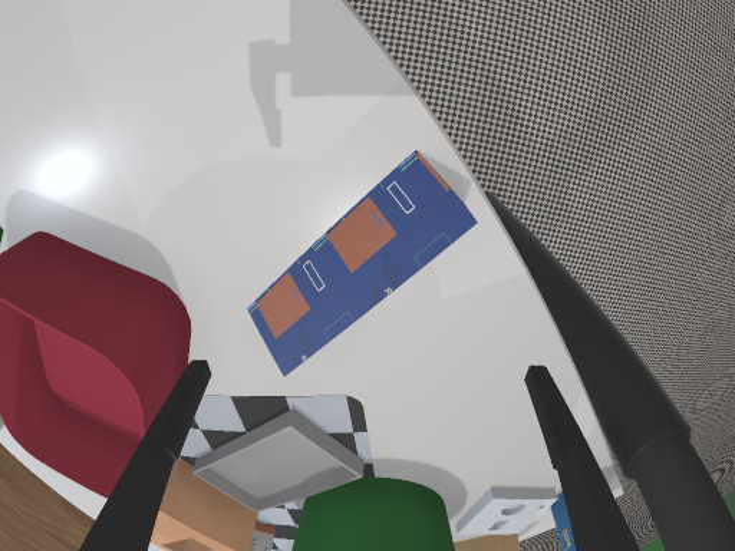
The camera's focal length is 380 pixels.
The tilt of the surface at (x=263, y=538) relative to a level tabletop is 90°.
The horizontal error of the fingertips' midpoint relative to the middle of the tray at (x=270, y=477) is 23.5 cm.
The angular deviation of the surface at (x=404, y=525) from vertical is 5°.
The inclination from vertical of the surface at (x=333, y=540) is 4°.
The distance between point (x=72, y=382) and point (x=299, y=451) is 23.0 cm.
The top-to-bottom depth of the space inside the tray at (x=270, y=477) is 1.5 cm.
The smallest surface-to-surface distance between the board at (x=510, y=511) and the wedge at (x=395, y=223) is 25.1 cm.
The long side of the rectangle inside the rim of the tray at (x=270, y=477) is 13.7 cm.
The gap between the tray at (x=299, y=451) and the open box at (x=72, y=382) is 2.0 cm.
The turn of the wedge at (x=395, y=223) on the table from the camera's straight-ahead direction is 43°.
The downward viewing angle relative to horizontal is 63°.
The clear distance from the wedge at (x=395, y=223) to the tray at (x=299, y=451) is 6.0 cm.
